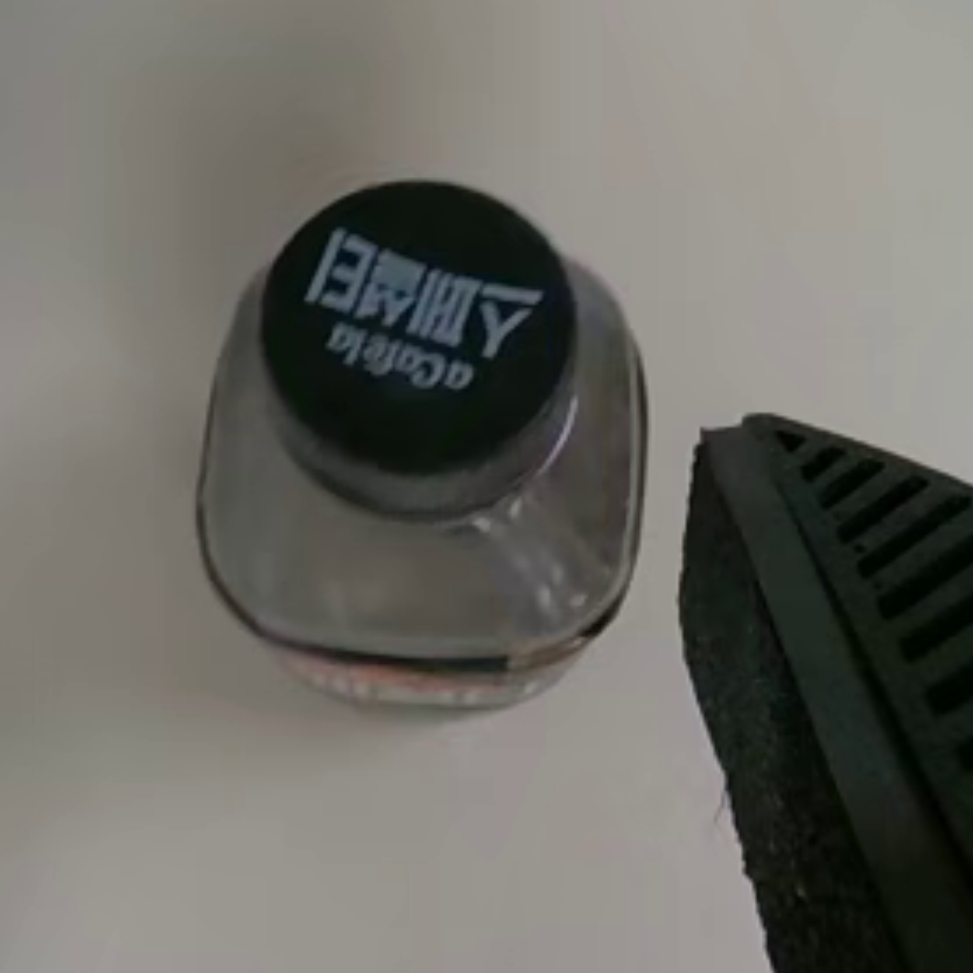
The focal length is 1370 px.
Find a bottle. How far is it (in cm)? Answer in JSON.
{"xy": [428, 425], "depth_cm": 15.6}
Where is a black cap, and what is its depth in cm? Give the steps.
Location: (414, 302)
Endpoints: (312, 433), (522, 222)
Size in the image = √((522 − 312)² + (433 − 222)²) = 298 px
Actual size ≈ 3.6 cm
Depth = focal length × actual size ÷ size in the image = 1370 × 3.6 ÷ 298 = 16.6 cm
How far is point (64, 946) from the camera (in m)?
0.29
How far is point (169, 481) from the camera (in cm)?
32.2
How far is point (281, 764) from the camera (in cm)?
29.9
